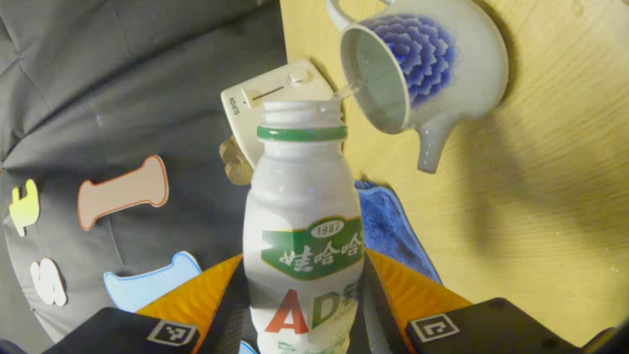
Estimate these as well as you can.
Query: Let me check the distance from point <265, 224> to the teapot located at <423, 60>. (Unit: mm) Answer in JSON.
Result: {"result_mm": 111}
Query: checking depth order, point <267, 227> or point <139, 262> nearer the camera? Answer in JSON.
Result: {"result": "point <267, 227>"}
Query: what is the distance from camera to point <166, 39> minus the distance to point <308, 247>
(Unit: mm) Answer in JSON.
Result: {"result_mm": 446}
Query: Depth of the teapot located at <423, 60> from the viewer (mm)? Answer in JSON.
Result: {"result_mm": 113}
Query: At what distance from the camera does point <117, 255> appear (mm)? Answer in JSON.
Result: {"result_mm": 507}
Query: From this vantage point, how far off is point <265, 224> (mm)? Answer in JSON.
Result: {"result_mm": 105}
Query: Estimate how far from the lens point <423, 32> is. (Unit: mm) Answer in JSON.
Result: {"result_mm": 112}
